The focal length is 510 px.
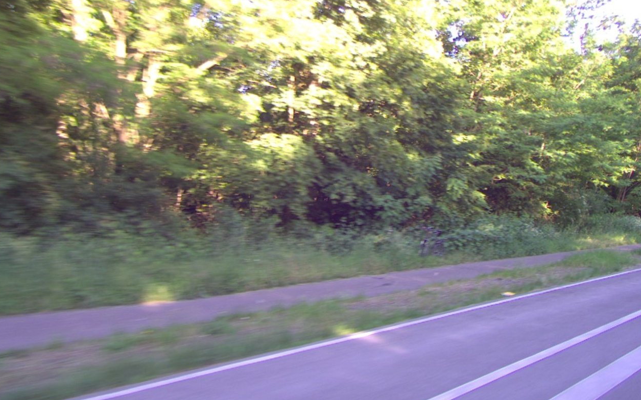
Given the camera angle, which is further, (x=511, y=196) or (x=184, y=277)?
(x=511, y=196)

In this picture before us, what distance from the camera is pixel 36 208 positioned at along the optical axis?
33.8 feet

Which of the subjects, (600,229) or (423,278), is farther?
(600,229)

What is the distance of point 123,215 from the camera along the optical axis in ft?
37.6

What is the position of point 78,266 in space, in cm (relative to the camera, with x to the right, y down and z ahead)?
(-396, 105, 795)

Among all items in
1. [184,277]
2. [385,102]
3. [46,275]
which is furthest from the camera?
[385,102]

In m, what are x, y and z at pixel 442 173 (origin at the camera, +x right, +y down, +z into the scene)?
(4.13, -0.87, 17.87)

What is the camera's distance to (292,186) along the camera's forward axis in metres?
14.2

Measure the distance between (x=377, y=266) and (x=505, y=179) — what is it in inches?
451

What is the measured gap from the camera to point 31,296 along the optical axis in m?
7.32

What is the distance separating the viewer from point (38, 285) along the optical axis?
293 inches

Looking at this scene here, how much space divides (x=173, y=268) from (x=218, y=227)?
2.47 m

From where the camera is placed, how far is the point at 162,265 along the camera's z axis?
9346 millimetres

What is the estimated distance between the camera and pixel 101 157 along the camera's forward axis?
1124cm

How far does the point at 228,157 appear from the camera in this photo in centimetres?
1477

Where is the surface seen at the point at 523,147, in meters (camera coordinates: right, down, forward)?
(8.53, -2.12, 22.38)

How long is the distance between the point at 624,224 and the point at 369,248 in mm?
23842

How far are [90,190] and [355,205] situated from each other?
8.85m

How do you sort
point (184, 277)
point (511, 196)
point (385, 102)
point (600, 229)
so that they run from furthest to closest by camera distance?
point (600, 229)
point (511, 196)
point (385, 102)
point (184, 277)

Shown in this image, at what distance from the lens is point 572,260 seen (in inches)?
632

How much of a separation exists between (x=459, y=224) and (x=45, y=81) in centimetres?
1446

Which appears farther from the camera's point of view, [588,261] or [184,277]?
[588,261]

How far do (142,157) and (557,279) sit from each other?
32.9 feet
